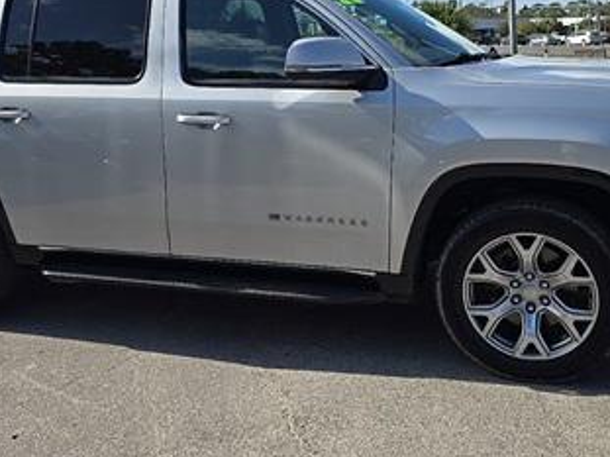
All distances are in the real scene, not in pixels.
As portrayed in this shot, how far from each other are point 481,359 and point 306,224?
101 cm

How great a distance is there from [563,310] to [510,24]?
44376 mm

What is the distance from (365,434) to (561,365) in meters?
0.99

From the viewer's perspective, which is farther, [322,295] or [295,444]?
[322,295]

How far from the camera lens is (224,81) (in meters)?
4.51

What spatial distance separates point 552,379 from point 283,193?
1480 mm

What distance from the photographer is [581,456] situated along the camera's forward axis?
11.7ft

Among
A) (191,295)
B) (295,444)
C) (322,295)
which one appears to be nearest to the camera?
(295,444)

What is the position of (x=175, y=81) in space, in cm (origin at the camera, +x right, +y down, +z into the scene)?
(-65, -74, 459)

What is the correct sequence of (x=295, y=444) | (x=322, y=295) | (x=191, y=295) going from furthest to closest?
1. (x=191, y=295)
2. (x=322, y=295)
3. (x=295, y=444)

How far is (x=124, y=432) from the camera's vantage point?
3853 mm

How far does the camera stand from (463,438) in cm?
373

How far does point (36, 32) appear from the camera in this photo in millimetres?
4959

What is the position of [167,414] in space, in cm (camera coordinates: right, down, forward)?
(-58, 78, 401)

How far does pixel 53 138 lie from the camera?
4.81 metres

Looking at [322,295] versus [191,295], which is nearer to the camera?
[322,295]

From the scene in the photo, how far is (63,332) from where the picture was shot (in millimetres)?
5108

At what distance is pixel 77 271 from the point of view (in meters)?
4.98

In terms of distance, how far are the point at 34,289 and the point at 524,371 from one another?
320cm

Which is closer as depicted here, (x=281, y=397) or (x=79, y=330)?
(x=281, y=397)

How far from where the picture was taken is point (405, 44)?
4.55 meters

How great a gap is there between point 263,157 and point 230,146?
18 centimetres

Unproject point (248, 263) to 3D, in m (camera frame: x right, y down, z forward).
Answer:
(-0.28, 0.17, 4.62)
